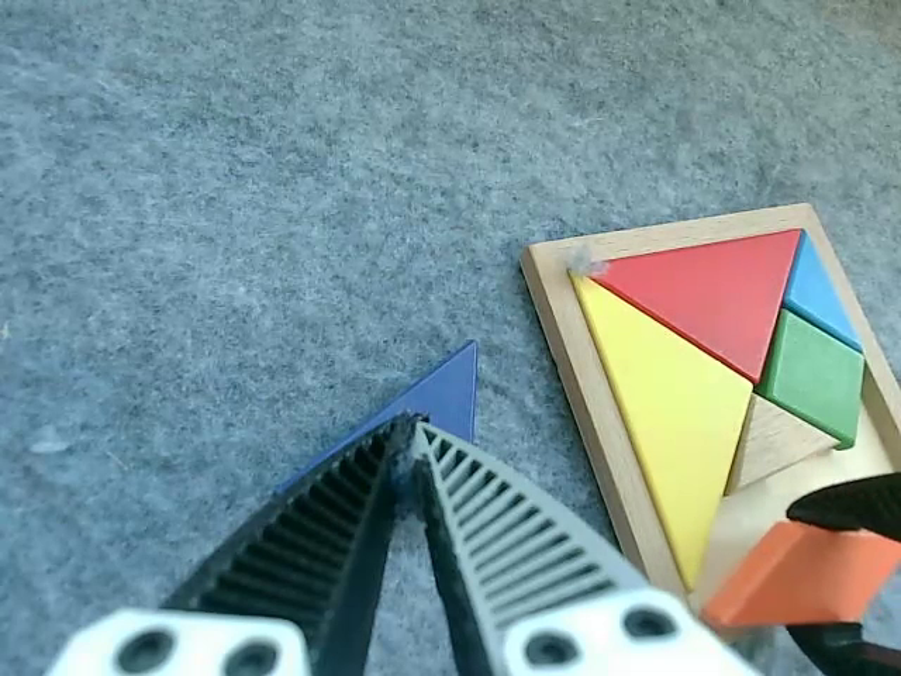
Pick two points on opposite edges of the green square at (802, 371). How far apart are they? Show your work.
Physical size ≈ 3.4 cm
Edge pixels: (770, 351), (860, 407)
Apparent size = √((860 - 770)² + (407 - 351)²) = 106 px
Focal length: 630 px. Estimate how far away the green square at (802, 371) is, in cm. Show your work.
Depth = focal length · physical size / apparent size = 630 · 3.4 / 106 = 20.2 cm
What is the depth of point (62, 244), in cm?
15.5
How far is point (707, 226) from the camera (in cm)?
20.7
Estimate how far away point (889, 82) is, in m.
0.29
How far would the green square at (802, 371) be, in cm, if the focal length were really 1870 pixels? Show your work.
Depth = focal length · physical size / apparent size = 1870 · 3.4 / 106 = 60.0 cm
